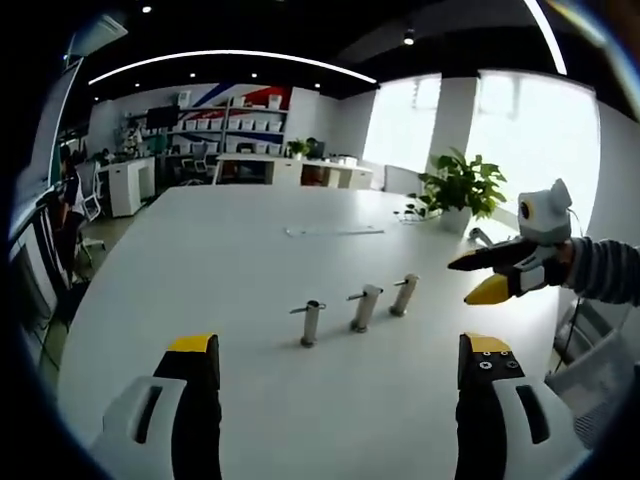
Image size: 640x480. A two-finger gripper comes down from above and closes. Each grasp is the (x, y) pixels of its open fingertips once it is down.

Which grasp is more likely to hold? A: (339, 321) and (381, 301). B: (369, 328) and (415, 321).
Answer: A

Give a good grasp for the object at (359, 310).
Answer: [[345, 326], [380, 298]]

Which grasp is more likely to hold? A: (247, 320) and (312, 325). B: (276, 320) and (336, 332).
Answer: B

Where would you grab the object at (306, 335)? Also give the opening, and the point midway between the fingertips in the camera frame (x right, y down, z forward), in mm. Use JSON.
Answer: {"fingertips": [[273, 324], [338, 325]], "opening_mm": 71, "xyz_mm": [-29, 87, 215]}

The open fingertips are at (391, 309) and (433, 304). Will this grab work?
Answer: No

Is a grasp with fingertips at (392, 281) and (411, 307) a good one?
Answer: Yes

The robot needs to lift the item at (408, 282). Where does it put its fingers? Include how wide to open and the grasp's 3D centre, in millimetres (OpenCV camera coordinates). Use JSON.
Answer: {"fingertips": [[391, 295], [416, 293]], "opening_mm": 46, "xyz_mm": [104, 73, 292]}

